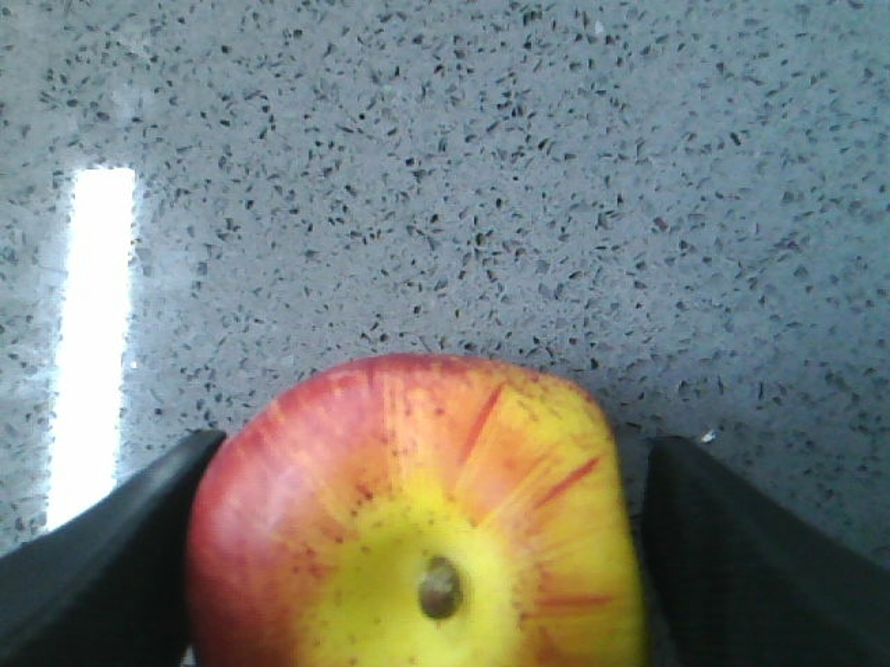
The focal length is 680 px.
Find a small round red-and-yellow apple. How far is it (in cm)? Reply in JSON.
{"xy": [417, 542], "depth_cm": 8.8}
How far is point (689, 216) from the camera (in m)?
0.154
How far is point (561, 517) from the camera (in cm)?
8.7
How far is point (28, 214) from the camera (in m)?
0.159
